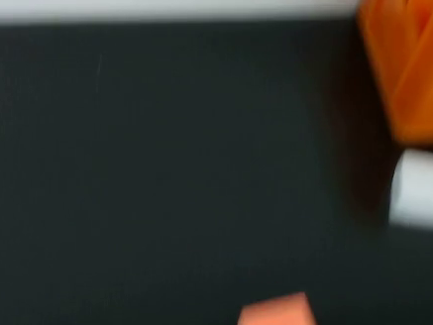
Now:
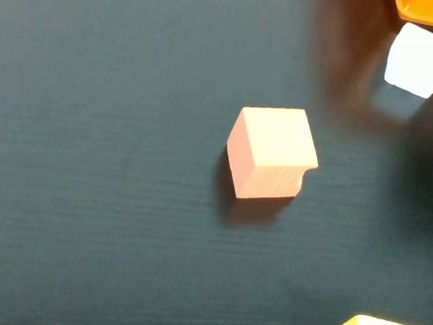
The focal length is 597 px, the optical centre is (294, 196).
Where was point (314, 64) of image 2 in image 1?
[317, 217]
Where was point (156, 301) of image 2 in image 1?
out of view
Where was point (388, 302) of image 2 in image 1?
out of view
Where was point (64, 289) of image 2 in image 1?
out of view
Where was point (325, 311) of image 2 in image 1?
out of view
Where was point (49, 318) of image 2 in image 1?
out of view
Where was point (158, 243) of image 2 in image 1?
out of view
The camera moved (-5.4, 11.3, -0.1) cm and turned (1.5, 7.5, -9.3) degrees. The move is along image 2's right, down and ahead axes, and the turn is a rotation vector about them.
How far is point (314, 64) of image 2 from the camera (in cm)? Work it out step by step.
Match in image 1: (317, 217)
Lens distortion: small
Corrected for the turn = (317, 217) rotated by (-1.5, -7.5, 9.3) degrees = (234, 230)
Shift in y = 230 - 64 = 166 px
Pixels from centre = 230 - 196 = 34 px
Depth = (focal length × move down - pixels from centre × move ahead) / shift = (597 × 11.3 - 34 × (-0.1)) / 166 = (6746.1 - (-3.4)) / 166 = 6749.5 / 166 = 40.7 cm
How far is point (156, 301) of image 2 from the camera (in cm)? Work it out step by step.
Match in image 1: out of view, so can't triangulate
Depth ≈ 28.9 cm
